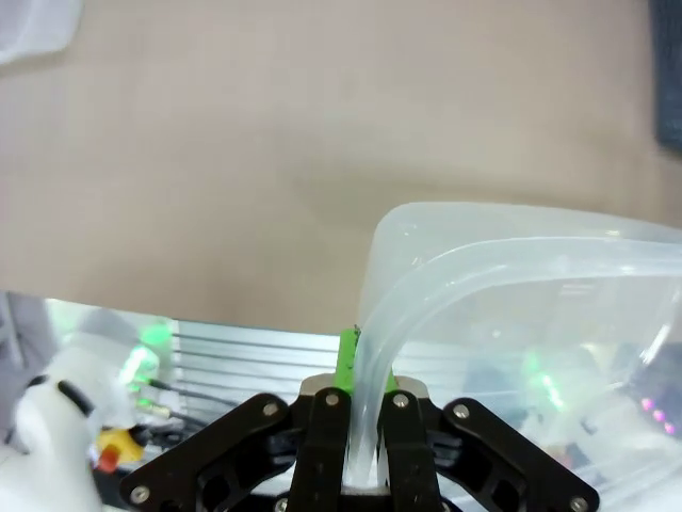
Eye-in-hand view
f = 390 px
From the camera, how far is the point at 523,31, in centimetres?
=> Somewhere near 31.6 cm.
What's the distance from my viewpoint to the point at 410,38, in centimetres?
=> 31.7 cm from the camera.
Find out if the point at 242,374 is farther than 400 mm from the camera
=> yes
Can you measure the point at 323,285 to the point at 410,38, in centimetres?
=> Looks like 26.0 cm.
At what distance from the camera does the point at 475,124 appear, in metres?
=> Close to 0.349 m.
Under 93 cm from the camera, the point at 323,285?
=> yes
